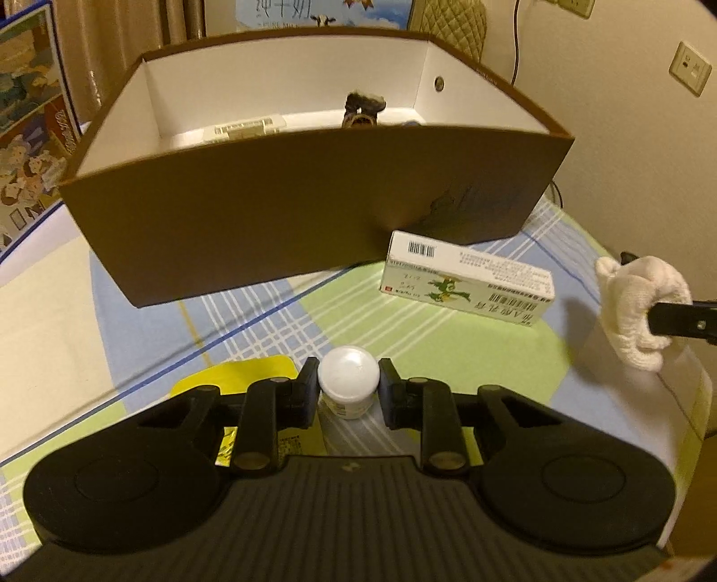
Need the closer of the spot at (84, 416) and the spot at (598, 425) to the camera.
the spot at (84, 416)
If you measured from the camera, how much farther would the spot at (228, 351) be than the spot at (333, 167)?
3.7 centimeters
What's the z-distance of the spot at (283, 336) from the camera?
21.6 centimeters
In three-dimensional space, how far apart are the spot at (84, 416) and the spot at (456, 176)?
29.6 centimeters
